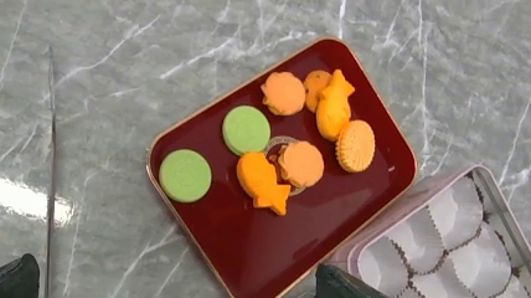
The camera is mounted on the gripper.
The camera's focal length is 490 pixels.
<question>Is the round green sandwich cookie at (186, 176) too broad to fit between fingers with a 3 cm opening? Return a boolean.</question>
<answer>True</answer>
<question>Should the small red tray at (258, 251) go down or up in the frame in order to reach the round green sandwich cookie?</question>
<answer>Up</answer>
